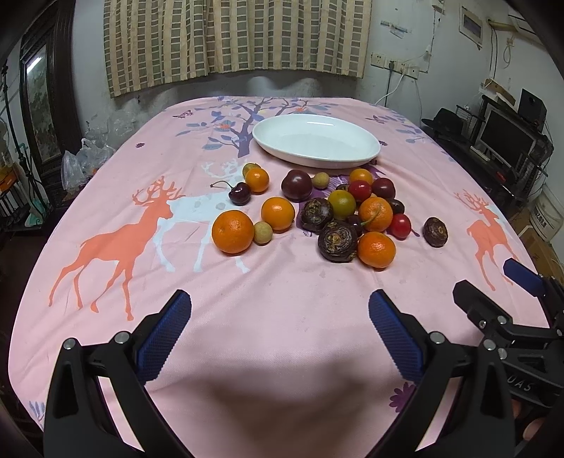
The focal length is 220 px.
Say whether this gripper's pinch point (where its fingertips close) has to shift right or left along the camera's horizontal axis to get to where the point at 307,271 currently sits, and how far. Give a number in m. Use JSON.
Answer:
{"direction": "right", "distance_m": 0.029}

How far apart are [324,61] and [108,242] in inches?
42.29

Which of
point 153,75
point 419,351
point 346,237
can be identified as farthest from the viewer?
point 153,75

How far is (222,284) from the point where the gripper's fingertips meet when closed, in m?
0.094

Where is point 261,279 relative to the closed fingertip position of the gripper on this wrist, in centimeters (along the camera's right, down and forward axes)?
(-1.7, 1.2, 7.9)

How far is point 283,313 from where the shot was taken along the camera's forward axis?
0.186m

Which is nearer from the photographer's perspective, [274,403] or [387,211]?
[274,403]

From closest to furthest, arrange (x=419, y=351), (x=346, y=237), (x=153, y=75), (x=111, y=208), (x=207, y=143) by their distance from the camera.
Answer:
1. (x=419, y=351)
2. (x=346, y=237)
3. (x=111, y=208)
4. (x=207, y=143)
5. (x=153, y=75)

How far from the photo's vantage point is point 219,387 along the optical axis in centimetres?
13.7

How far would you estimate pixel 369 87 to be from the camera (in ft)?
3.218

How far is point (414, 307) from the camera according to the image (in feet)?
0.608

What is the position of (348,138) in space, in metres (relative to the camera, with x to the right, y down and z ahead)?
(0.156, -0.211, 0.443)

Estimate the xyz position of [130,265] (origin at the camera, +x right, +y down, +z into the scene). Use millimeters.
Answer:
(-176, 39, 212)

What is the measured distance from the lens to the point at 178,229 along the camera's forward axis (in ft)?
0.829

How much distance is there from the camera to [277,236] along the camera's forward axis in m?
0.250

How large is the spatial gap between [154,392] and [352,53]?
4.252 ft

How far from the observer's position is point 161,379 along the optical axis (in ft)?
0.437

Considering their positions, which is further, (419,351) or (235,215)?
(235,215)

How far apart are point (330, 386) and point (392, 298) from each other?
0.108 metres

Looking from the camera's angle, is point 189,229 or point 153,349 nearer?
point 153,349

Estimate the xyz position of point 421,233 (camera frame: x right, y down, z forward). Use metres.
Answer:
(0.202, 0.002, 0.262)

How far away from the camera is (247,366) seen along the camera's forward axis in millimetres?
152

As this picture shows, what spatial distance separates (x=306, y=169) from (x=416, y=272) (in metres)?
0.231

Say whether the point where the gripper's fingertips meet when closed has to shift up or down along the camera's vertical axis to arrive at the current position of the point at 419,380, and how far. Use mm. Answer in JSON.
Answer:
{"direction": "down", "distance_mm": 17}

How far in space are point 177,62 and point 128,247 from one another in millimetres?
1010

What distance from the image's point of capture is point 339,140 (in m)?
0.441

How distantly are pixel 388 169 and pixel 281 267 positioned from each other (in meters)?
0.301
